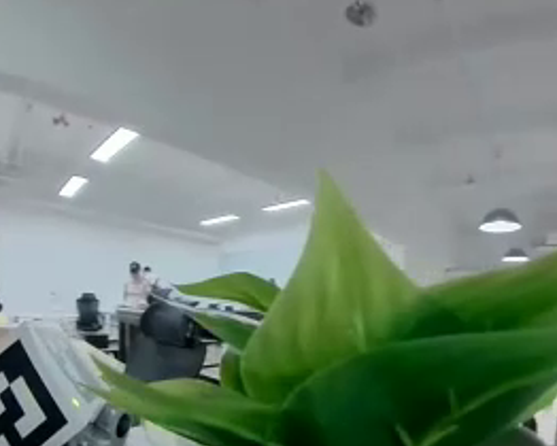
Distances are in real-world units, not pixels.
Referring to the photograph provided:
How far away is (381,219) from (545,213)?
3.28 meters

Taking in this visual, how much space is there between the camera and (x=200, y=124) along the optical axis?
7.528 feet

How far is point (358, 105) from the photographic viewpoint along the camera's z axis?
3.61m

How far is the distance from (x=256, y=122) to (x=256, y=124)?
17 mm

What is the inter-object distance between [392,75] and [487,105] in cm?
113.5

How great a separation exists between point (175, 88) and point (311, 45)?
1514 millimetres

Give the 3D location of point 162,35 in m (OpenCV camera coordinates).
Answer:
(-0.764, -1.205, 2.036)

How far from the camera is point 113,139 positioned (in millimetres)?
3559

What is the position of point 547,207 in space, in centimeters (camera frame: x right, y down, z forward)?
(450.4, -53.1, 436.3)

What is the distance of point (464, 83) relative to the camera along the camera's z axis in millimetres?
3011

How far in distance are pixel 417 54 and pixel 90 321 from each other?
22.753 ft

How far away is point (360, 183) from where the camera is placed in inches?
149.68

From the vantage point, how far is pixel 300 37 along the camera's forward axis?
9.559ft

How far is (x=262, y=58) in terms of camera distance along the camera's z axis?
2.64 metres

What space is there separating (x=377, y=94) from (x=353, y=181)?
103.0 centimetres

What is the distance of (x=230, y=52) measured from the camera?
7.958 feet

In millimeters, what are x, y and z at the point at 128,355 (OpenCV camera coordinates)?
(-625, 497, 1212)

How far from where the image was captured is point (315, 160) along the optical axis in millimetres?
3214
